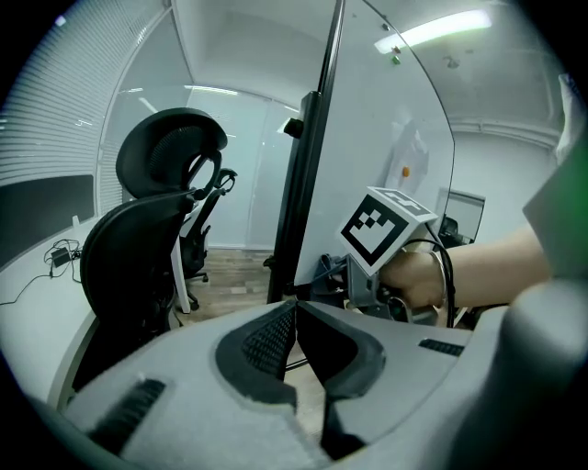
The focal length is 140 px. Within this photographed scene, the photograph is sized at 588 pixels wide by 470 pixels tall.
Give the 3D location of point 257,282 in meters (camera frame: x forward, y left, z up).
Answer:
(1.489, 0.418, -0.535)

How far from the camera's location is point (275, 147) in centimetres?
179.7

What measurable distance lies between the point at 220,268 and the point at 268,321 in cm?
171.3

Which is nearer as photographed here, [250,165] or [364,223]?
[364,223]

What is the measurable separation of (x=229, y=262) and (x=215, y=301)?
655 millimetres

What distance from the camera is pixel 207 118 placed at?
16.1 cm

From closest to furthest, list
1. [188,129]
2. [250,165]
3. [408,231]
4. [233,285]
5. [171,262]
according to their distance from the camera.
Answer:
[408,231] → [188,129] → [171,262] → [233,285] → [250,165]

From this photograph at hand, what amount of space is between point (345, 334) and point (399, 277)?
10.9cm

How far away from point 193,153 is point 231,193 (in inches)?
68.85

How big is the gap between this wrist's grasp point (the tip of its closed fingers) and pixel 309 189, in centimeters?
14.6

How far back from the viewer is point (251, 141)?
165.6 cm

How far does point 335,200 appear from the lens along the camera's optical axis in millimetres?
225

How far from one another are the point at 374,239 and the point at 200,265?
1177 mm

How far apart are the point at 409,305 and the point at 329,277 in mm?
107

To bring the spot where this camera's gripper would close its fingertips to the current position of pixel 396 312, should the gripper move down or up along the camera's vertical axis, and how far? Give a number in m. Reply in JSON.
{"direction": "down", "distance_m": 0.035}

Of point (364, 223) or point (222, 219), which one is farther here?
point (222, 219)

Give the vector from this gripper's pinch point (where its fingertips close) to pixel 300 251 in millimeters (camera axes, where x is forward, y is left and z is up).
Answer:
(118, -2, 27)

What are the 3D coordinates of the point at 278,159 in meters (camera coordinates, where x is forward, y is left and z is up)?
(1.868, 0.232, 1.111)

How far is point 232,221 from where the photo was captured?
189.3 cm

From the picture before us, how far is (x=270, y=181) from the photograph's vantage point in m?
1.93

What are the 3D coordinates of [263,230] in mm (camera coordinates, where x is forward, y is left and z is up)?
(2108, 488, 65)

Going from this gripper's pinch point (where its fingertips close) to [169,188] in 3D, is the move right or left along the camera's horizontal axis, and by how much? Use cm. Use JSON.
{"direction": "left", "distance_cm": 24.0}

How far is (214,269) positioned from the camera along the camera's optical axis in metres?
1.46

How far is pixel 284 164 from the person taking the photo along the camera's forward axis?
6.315 ft

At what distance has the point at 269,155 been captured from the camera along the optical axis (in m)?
1.81

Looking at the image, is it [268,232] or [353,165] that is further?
[268,232]

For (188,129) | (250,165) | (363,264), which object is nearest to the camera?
(363,264)
